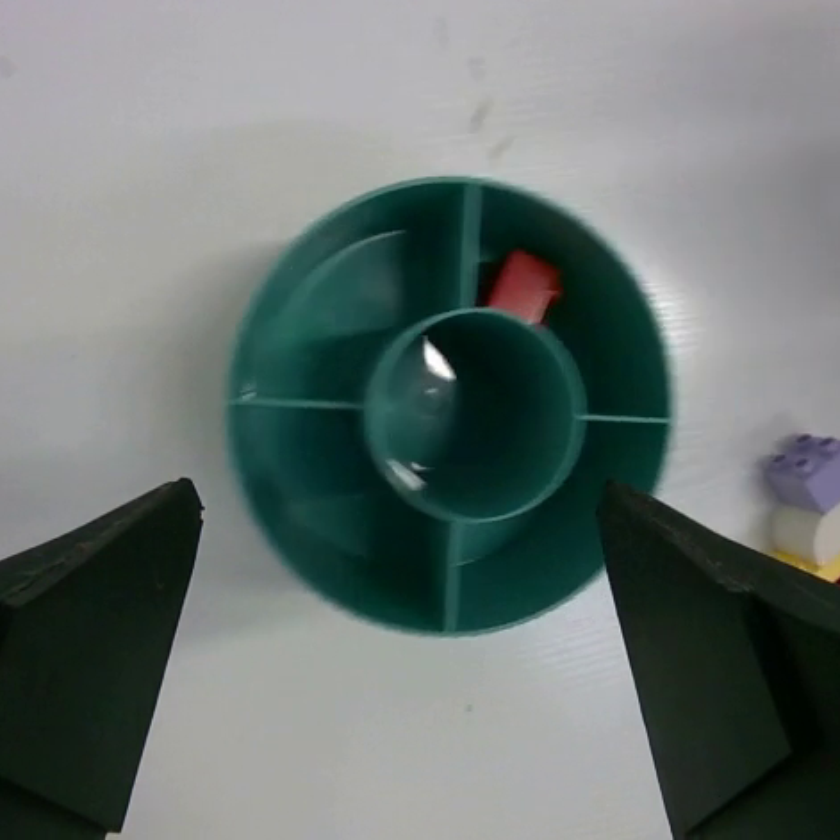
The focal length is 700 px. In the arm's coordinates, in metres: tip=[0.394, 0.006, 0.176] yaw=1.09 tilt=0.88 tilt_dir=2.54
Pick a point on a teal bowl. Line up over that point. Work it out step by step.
Teal bowl: at (427, 439)
Spot straight below the gripper: (376, 477)
Error right in the picture ≈ 0.029 m
Error up in the picture ≈ 0.006 m
Picture right, in the arm's axes = (cos(yaw), sin(yaw)) = (cos(1.09), sin(1.09)) = (0.462, 0.887)
Picture up, in the arm's axes = (-sin(yaw), cos(yaw)) = (-0.887, 0.462)
Move = error right × picture right + error up × picture up = 0.029 × (0.462, 0.887) + 0.006 × (-0.887, 0.462) = (0.008, 0.028) m
Goal = tip + move = (0.394, 0.006) + (0.008, 0.028) = (0.402, 0.034) m
Distance to move = √(0.008² + 0.028²) = 0.029 m
Lined up before the move (within 0.02 m)? 0.029 ≥ 0.02, so no
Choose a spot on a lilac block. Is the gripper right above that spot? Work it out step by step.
Lilac block: at (815, 473)
Spot straight below the gripper: (376, 477)
Error right in the picture ≈ 0.209 m
Error up in the picture ≈ -0.012 m
Picture right, in the arm's axes = (cos(yaw), sin(yaw)) = (cos(1.09), sin(1.09)) = (0.462, 0.887)
Picture up, in the arm's axes = (-sin(yaw), cos(yaw)) = (-0.887, 0.462)
Move = error right × picture right + error up × picture up = 0.209 × (0.462, 0.887) + (-0.012) × (-0.887, 0.462) = (0.107, 0.180) m
Goal = tip + move = (0.394, 0.006) + (0.107, 0.180) = (0.501, 0.186) m
Distance to move = √(0.107² + 0.180²) = 0.209 m
Lined up (within 0.02 m)? 0.209 ≥ 0.02, so no
